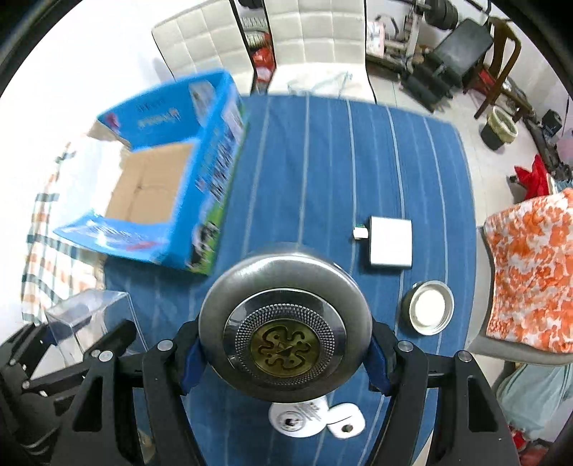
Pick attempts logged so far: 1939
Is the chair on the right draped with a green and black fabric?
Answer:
No, the fabric on that chair is orange and white.
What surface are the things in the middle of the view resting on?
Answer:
A table with a striped blue cloth
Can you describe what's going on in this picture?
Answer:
A black gripper is holding a round, shiny metal object with a patterned centre above a table. An open cardboard box, a white block and a few small round items are on the table. Chairs stand around it, and what looks like exercise equipment is in the background.
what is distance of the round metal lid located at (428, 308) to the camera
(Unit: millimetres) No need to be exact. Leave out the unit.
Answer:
222
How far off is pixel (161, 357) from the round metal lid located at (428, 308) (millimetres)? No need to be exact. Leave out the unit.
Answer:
282
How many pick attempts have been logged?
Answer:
1939 pick attempts have been logged so far.
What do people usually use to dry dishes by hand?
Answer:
A tea towel
